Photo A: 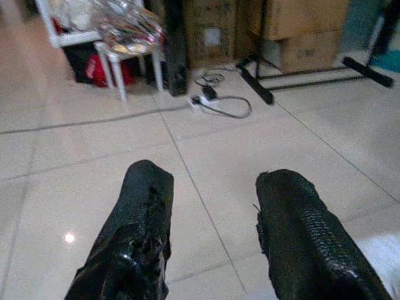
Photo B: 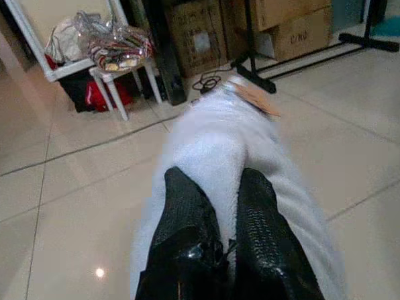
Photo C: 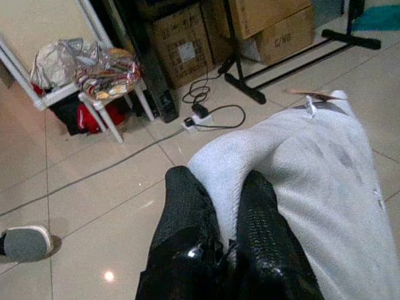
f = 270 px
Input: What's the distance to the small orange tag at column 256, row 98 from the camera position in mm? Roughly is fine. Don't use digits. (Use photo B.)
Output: one hundred ninety-two millimetres
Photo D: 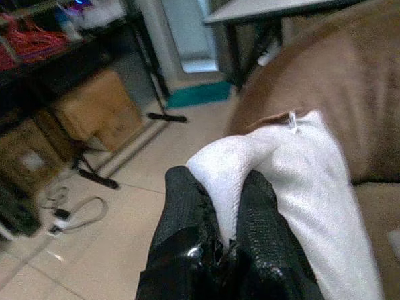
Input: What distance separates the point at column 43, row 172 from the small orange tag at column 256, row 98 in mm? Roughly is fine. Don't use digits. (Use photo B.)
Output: one thousand one hundred twenty-seven millimetres
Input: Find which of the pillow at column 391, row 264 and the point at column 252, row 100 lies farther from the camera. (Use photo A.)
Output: the point at column 252, row 100
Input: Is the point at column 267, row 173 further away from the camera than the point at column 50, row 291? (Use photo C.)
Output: no
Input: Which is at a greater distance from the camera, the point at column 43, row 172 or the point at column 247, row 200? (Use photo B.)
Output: the point at column 43, row 172
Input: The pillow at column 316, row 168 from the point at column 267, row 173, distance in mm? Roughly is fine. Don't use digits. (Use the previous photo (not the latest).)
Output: thirty-two millimetres
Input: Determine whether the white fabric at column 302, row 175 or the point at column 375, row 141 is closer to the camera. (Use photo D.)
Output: the white fabric at column 302, row 175
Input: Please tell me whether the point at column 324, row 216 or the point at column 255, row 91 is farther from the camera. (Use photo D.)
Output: the point at column 255, row 91
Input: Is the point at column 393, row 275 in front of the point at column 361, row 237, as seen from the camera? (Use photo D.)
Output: no
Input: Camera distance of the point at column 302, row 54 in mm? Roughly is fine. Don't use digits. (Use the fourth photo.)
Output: five hundred thirty-six millimetres
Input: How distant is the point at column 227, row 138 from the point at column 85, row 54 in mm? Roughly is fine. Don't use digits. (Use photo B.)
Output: one thousand five hundred twenty-four millimetres
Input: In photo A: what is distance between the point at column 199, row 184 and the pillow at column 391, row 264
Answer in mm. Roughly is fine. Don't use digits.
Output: six hundred sixteen millimetres
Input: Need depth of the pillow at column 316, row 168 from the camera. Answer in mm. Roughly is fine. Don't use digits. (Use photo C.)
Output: one hundred eighteen millimetres
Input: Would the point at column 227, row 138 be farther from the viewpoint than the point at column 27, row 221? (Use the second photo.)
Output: no
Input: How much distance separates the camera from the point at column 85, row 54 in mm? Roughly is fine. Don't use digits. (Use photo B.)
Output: one thousand three hundred ninety-nine millimetres
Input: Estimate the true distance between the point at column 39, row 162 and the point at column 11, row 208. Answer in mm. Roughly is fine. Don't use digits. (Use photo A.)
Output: two hundred one millimetres
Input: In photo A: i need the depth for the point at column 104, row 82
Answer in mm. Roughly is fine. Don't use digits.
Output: one thousand four hundred sixteen millimetres
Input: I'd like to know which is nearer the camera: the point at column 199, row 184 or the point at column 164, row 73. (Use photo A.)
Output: the point at column 199, row 184
